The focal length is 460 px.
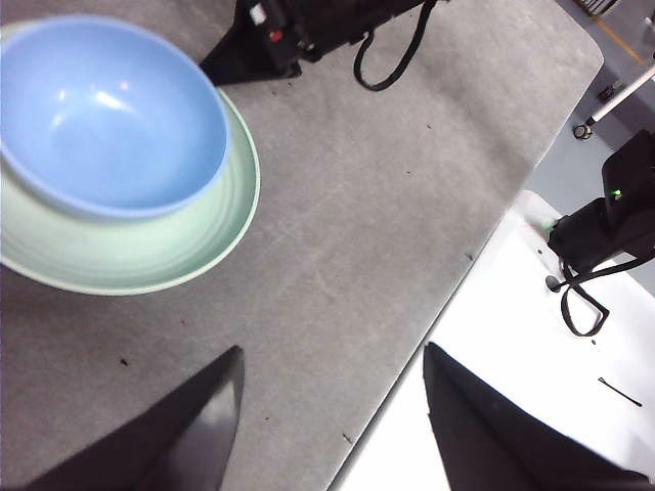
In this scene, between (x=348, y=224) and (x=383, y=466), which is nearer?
(x=383, y=466)

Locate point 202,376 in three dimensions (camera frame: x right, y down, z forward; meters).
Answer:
(-0.029, 0.029, 0.102)

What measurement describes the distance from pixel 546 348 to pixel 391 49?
380 millimetres

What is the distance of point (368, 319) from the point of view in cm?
38.2

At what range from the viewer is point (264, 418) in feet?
1.02

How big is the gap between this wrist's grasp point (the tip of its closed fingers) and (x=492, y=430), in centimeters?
5.1

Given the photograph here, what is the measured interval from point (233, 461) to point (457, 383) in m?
0.24

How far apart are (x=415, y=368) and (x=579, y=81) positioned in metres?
0.61

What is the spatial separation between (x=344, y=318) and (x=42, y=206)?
0.721 ft

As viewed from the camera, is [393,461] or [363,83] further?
[363,83]

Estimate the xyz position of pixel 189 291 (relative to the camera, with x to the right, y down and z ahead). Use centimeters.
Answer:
(-10.3, 3.2, 33.0)

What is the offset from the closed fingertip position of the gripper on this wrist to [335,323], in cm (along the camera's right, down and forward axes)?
(-0.1, 3.2, 24.4)

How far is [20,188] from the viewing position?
0.890ft

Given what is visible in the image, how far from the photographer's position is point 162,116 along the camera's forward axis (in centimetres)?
32.4

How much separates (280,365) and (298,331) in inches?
1.15

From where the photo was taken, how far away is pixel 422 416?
0.36 meters

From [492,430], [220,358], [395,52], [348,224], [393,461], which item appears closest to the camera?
[492,430]

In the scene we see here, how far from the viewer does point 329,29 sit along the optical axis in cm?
33.7

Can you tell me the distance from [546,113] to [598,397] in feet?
1.28

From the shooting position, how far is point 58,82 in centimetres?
29.1

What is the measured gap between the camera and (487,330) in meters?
0.43

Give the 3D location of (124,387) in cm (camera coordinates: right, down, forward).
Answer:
(-12.9, 8.6, 28.6)

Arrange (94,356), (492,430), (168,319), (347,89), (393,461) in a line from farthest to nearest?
1. (347,89)
2. (393,461)
3. (168,319)
4. (94,356)
5. (492,430)

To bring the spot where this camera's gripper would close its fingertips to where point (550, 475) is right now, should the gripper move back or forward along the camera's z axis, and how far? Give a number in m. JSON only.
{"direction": "back", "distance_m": 0.056}

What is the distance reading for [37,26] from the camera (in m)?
0.27

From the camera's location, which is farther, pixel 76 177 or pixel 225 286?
pixel 225 286

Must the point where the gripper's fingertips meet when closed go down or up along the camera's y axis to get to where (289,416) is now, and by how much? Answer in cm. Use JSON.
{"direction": "down", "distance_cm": 8.8}
